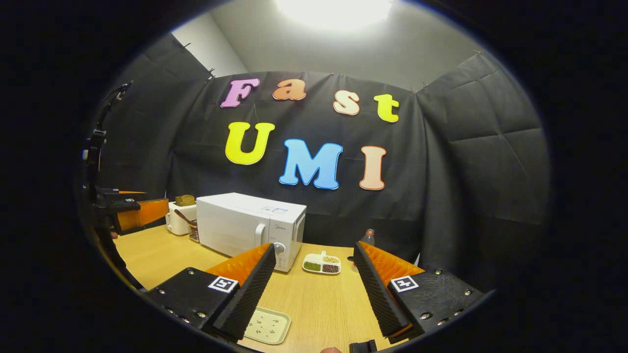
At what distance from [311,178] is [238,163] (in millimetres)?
475

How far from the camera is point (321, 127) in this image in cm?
90.5

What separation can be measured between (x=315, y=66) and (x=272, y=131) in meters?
1.399

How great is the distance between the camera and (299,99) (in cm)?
92.6

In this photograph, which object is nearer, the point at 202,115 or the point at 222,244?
the point at 222,244

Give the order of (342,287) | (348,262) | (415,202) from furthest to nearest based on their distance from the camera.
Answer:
(415,202) → (348,262) → (342,287)

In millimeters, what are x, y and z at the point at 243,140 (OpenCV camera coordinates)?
(-459, -287, 909)

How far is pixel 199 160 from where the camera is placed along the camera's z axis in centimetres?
87.5

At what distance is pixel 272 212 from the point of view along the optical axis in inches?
20.18

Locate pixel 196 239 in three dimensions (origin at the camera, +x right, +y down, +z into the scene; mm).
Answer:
(-524, 297, 505)

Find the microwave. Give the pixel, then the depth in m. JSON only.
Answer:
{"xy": [250, 228], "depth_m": 0.460}

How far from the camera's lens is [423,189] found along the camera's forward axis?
2.546ft

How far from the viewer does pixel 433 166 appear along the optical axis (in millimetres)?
692

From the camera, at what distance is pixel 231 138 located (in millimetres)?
906

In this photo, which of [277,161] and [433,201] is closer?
[433,201]

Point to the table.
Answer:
(314, 304)

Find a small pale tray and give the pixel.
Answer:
(267, 326)

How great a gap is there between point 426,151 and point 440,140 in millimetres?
136

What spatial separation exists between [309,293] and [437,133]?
1.059m

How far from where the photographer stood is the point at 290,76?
95.9 centimetres
